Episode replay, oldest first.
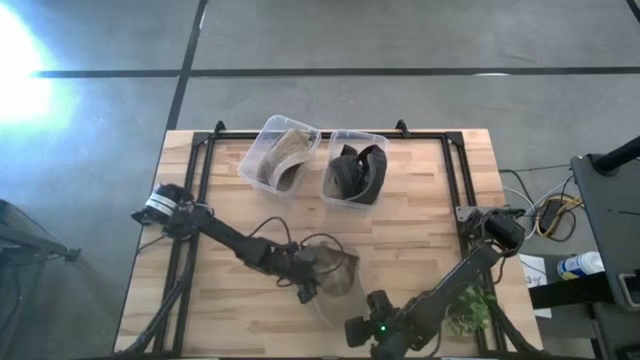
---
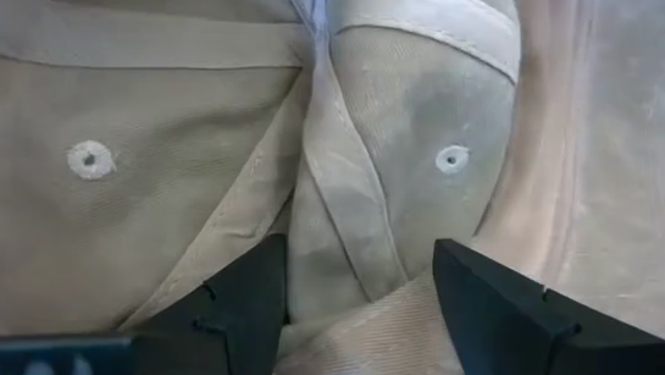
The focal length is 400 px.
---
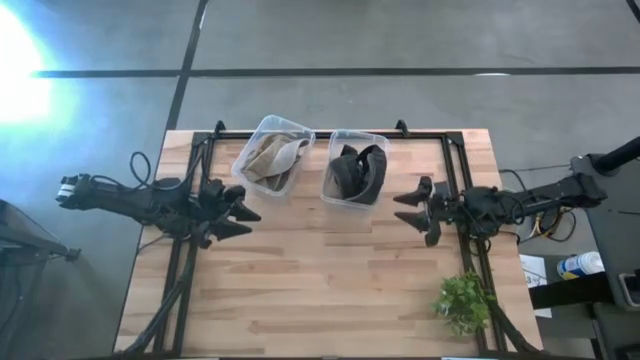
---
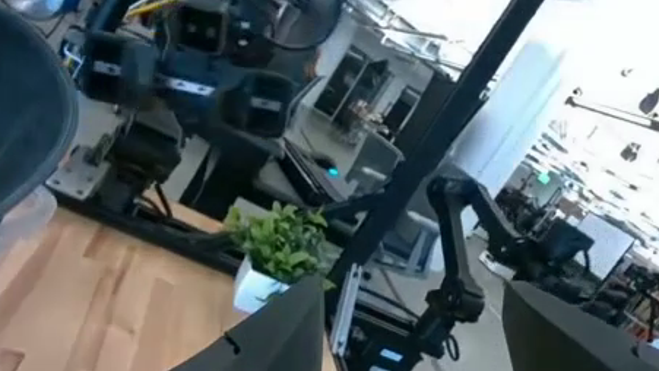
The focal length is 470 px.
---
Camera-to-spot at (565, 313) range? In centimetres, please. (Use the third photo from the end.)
7 centimeters

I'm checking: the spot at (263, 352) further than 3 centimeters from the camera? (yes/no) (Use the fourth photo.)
yes

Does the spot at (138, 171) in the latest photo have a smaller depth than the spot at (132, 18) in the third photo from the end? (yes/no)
no

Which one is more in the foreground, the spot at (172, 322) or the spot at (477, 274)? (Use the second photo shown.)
the spot at (172, 322)

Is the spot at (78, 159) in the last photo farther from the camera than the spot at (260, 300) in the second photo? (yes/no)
yes

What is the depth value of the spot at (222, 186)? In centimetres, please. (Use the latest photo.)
112 centimeters

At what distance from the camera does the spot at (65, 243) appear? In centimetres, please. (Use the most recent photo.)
65 centimeters

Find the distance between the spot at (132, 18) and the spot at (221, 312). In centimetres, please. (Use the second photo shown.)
10 centimeters

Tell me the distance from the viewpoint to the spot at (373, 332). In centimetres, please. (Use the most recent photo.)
84 centimeters

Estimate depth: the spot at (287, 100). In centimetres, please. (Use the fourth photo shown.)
51 centimeters

